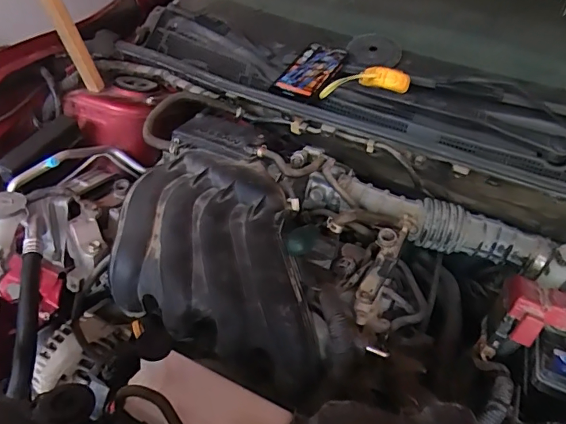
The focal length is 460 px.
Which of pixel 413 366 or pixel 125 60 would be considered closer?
pixel 413 366

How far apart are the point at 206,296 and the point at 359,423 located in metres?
0.262

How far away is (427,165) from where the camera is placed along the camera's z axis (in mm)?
750

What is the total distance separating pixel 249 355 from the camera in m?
0.587

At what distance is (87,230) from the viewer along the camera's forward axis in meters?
0.679

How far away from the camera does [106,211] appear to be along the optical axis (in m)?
0.744

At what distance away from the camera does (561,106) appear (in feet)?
2.453

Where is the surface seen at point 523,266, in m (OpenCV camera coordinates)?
(0.372, 0.085, 0.708)

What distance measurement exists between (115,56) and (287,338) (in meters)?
0.670

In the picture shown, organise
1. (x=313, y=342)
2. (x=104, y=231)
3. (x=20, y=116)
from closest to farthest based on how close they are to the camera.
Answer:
(x=313, y=342), (x=104, y=231), (x=20, y=116)

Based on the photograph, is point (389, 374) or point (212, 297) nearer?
point (212, 297)

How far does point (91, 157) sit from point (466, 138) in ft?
2.154

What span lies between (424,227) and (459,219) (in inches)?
2.38

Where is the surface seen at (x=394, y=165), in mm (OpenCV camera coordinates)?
(200, -84, 817)

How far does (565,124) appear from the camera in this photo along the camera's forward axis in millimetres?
728

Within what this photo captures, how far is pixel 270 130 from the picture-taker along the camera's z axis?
95.6 centimetres

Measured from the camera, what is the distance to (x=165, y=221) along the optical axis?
645 mm

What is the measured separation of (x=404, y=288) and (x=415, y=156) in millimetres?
239

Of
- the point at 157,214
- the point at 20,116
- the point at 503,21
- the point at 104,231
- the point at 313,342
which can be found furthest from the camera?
the point at 503,21

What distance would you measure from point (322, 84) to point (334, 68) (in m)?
0.053

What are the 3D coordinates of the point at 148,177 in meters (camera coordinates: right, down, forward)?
(-0.208, -0.053, 0.707)

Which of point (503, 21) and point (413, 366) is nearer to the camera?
point (413, 366)

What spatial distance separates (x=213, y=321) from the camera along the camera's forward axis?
1.886 feet
